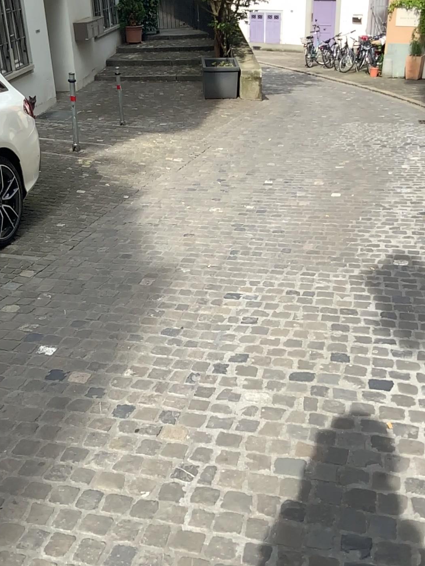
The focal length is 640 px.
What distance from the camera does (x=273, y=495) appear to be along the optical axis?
86.0 inches

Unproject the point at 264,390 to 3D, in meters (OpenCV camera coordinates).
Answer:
(0.23, 0.46, 2.78)

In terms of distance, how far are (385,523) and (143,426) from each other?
99cm

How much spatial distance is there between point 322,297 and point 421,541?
5.91ft

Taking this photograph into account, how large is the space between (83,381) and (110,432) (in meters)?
0.42

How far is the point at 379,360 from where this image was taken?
2.97m

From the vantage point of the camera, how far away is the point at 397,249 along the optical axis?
432 cm

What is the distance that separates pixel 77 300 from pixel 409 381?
6.21ft

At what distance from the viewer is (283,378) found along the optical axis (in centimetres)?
287

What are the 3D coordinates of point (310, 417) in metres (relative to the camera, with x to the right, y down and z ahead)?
(0.39, 0.54, 2.59)

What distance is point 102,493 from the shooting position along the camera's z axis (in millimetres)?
2217

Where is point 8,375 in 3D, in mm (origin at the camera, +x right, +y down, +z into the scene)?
(-936, 424, 2941)

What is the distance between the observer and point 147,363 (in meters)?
3.03

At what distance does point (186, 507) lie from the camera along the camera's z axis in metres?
2.14

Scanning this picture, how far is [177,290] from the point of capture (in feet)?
12.4

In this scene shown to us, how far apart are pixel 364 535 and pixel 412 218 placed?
3.35 meters

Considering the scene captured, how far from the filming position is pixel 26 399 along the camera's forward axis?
2759mm

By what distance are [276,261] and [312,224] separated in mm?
812
